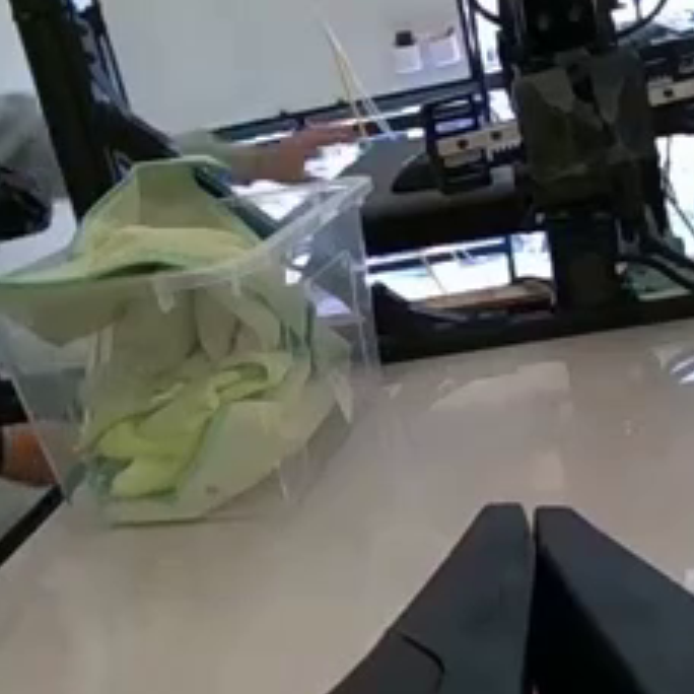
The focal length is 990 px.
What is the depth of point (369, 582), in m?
0.468
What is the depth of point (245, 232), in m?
0.561
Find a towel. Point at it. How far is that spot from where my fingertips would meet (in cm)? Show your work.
Where the fingertips would meet: at (539, 549), depth ≈ 10.9 cm
Towel: at (214, 378), depth ≈ 52.9 cm
Forward = object depth − fingertip depth = 52.9 − 10.9 = 42.0 cm
Right of the fingertips ≈ -13.3 cm
Down from the fingertips ≈ -1.9 cm
Straight-line distance = √(forward² + right² + down²) = √(42.0² + (-13.3)² + (-1.9)²) = 44.1 cm
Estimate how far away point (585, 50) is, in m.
0.574
